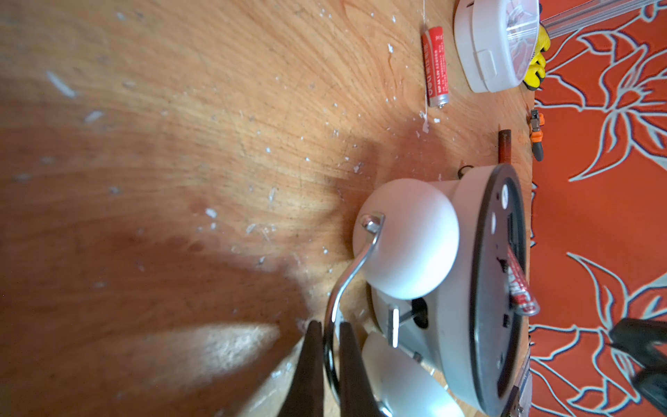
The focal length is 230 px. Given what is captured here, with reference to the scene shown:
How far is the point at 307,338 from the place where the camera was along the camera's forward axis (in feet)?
0.274

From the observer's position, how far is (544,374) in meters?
0.560

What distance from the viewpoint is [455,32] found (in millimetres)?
208

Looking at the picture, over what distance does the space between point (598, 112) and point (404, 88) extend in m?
0.678

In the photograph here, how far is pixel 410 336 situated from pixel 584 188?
2.258ft

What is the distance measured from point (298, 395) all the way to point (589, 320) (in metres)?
0.752

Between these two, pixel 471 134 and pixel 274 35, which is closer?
pixel 274 35

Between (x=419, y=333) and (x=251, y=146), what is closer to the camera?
(x=251, y=146)

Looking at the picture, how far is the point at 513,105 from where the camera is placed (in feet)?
1.287

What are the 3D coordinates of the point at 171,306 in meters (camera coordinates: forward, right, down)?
(0.067, -0.048, 0.028)

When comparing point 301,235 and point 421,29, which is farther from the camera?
point 421,29

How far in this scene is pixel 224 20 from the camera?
0.248 feet

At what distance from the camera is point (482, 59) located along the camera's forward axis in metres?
0.208

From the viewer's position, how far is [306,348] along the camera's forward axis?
0.078 metres

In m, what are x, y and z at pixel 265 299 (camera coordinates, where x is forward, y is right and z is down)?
(0.087, -0.027, 0.034)

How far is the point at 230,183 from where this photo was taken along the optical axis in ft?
0.256

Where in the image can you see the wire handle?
(343, 283)

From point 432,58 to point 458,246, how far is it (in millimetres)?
135
